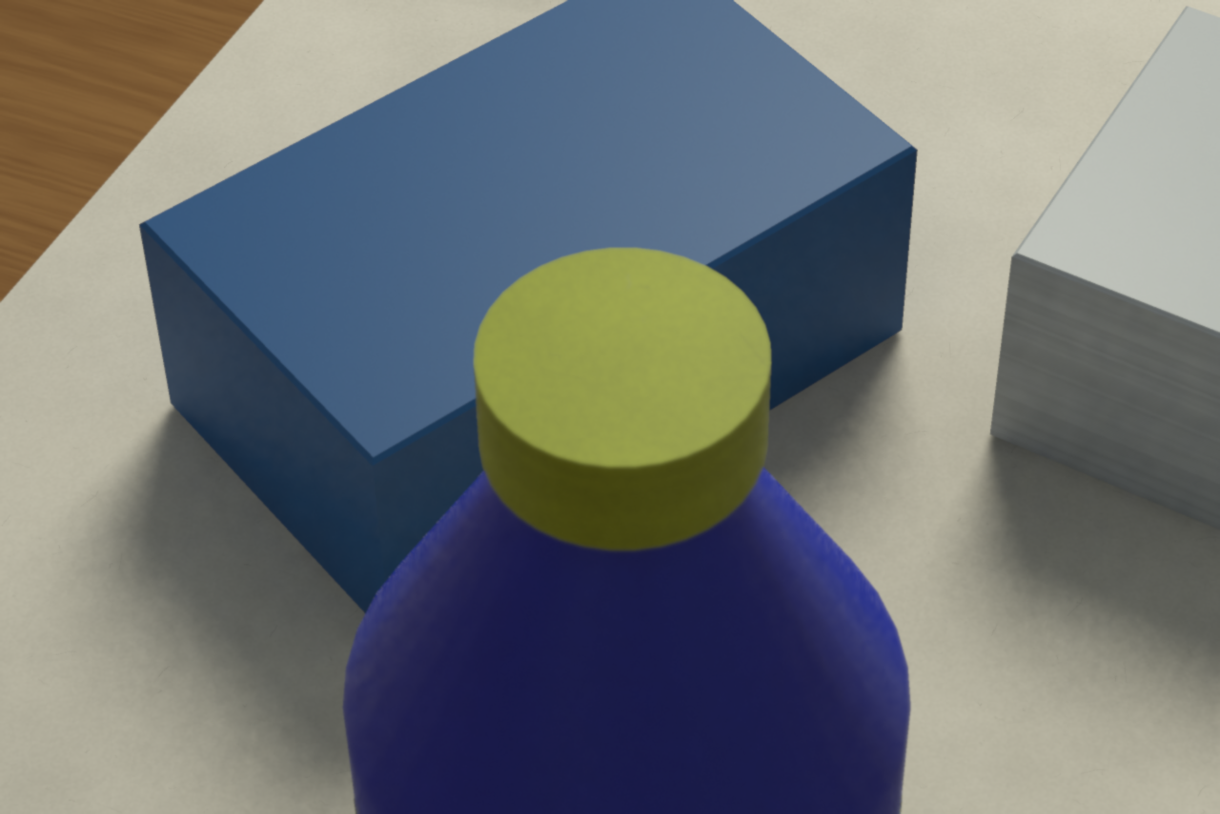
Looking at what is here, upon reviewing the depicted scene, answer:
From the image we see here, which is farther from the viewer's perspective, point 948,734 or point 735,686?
point 948,734

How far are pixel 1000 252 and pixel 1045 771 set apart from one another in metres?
0.118

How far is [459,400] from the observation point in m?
0.495

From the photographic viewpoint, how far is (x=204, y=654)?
1.710ft

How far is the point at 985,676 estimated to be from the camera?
1.694 feet

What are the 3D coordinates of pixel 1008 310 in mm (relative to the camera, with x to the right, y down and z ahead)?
(68, -16, 526)

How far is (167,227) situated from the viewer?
522 millimetres

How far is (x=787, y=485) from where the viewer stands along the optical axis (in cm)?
54.4

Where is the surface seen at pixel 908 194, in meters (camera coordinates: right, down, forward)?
(0.052, -0.037, 0.540)

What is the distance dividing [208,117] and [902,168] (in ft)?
0.491

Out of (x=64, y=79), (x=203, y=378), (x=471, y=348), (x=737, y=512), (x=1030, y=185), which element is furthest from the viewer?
(x=64, y=79)

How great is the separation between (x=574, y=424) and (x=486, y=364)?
1.2 centimetres

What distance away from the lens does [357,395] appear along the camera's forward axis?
496 millimetres

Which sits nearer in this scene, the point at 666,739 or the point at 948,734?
the point at 666,739

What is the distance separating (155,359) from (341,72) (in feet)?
0.270

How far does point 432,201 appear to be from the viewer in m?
0.525

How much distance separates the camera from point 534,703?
327 millimetres
